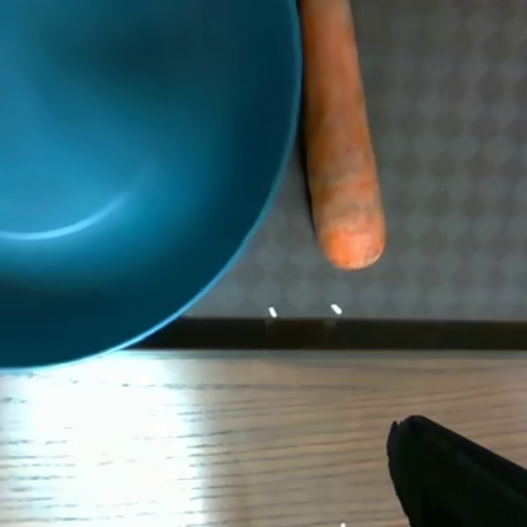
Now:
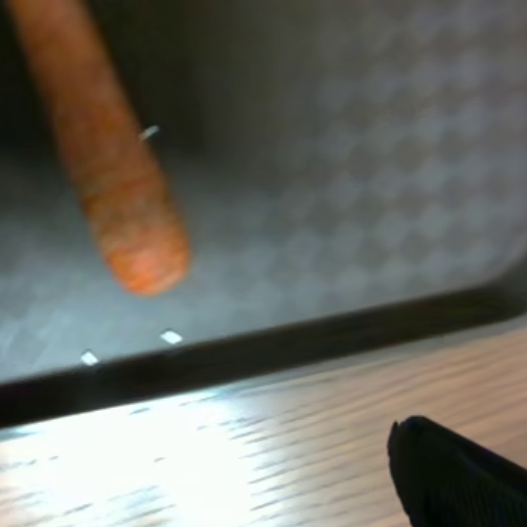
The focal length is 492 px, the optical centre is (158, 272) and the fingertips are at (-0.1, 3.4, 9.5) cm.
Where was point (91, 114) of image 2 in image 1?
[351, 128]
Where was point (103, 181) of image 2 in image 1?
[347, 178]
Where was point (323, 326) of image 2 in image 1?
[445, 327]
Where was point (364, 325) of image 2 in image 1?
[474, 333]
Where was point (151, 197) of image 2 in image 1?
[375, 197]
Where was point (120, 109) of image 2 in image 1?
[368, 128]
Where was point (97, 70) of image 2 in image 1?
[360, 98]
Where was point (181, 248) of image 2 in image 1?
[383, 240]
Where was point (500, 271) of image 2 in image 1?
out of view
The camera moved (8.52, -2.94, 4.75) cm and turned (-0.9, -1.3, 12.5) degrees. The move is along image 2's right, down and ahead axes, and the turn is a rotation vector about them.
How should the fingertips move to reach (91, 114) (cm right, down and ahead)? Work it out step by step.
Match in image 1: (351, 128)
Lens distortion: small
With the camera's turn undone = (351, 128) rotated by (0.9, 1.3, -12.5) degrees = (328, 78)
Parallax in x = 328 − 91 = 237 px
Pixels from centre = 328 − 158 = 170 px
Depth = (focal length × move right − pixels from centre × move ahead) / parallax = (492 × 8.52 − 170 × 4.75) / 237 = (4191.84 − 807.5) / 237 = 3384.34 / 237 = 14.3 cm
Right of the camera = (x − centre x) × depth / focal length = (91 − 158) × 14.3 / 492 = -1.9 cm
Down from the camera = (y − centre y) × depth / focal length = (114 − 272) × 14.3 / 492 = -4.6 cm
Offset = (right, down, depth) − fingertips = (-1.9, -4.6, 14.3) − (-0.1, 3.4, 9.5) = (-1.8, -8.0, 4.8) cm
Between the fingers? no
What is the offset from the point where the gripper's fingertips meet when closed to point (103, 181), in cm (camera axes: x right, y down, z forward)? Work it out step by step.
Match in image 1: (347, 178)
Lens distortion: small
With the camera's turn undone = (347, 178) rotated by (0.9, 1.3, -12.5) degrees = (334, 129)
Parallax in x = 334 − 103 = 231 px
Pixels from centre = 334 − 158 = 176 px
Depth = (focal length × move right − pixels from centre × move ahead) / parallax = (492 × 8.52 − 176 × 4.75) / 231 = (4191.84 − 836) / 231 = 3355.84 / 231 = 14.5 cm
Right of the camera = (x − centre x) × depth / focal length = (103 − 158) × 14.5 / 492 = -1.6 cm
Down from the camera = (y − centre y) × depth / focal length = (181 − 272) × 14.5 / 492 = -2.7 cm
Offset = (right, down, depth) − fingertips = (-1.6, -2.7, 14.5) − (-0.1, 3.4, 9.5) = (-1.5, -6.1, 5.0) cm
Between the fingers? no
